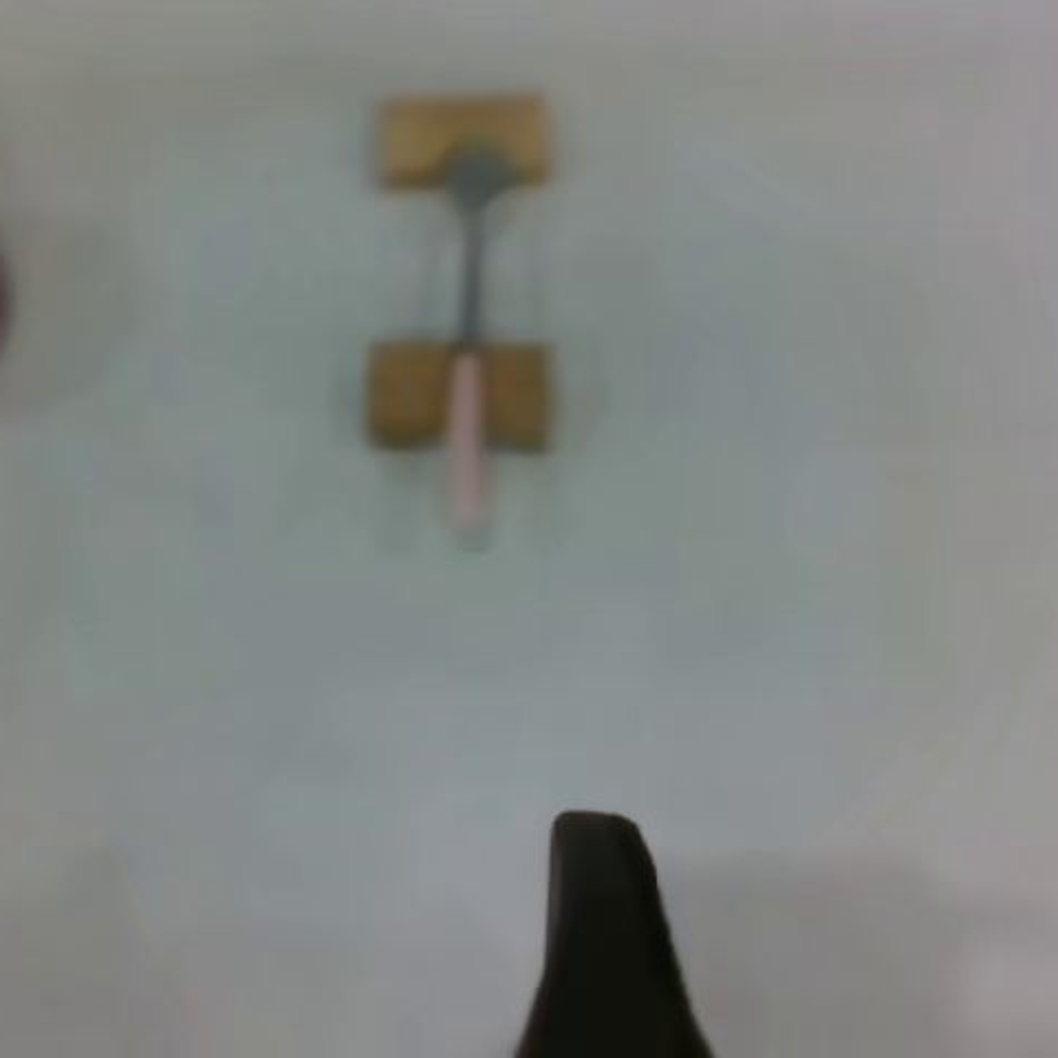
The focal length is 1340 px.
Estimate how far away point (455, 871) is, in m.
0.43
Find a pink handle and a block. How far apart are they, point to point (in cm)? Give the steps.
Pink handle: at (466, 386), depth ≈ 44.4 cm
Block: at (422, 131), depth ≈ 51.6 cm
Gap across the image ≈ 10.7 cm
Depth gap = 51.6 − 44.4 = 7.2 cm
Total distance = √(gap across the image² + depth gap²) = √(10.7² + 7.2²) = 12.9 cm
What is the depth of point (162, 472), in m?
0.49
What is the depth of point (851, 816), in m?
0.42
